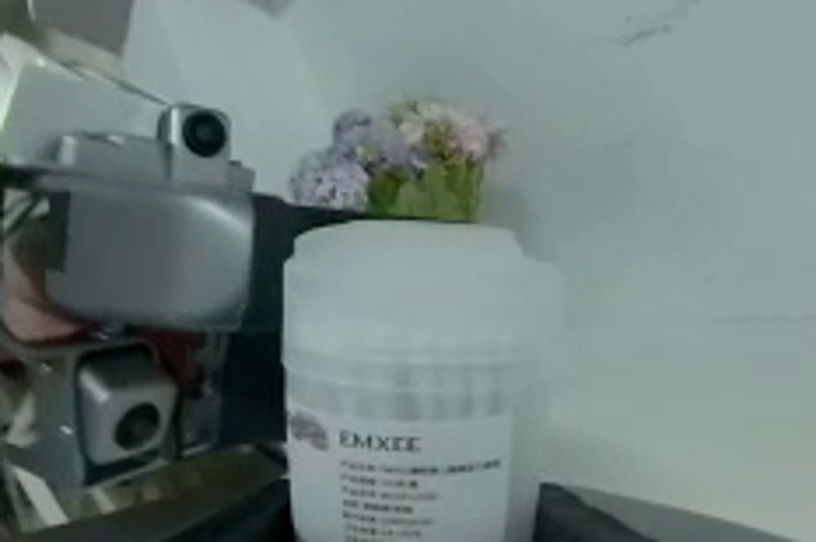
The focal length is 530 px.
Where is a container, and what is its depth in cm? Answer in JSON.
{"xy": [422, 333], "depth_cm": 7.6}
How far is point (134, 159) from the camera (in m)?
0.171
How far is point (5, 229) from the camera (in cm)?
14.3
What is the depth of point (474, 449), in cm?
7.8
